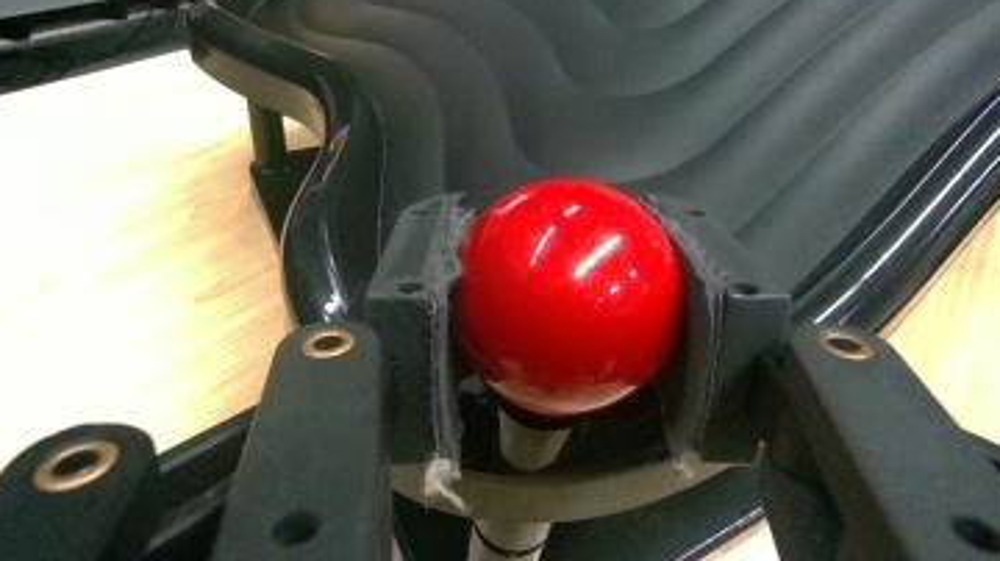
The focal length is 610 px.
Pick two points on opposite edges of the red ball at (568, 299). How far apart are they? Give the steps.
True size ≈ 3.3 cm
Edge pixels: (568, 181), (568, 415)
Apparent size = 415 - 181 = 234 px
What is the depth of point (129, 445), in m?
0.061
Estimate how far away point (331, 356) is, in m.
0.071
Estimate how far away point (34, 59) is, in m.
1.692
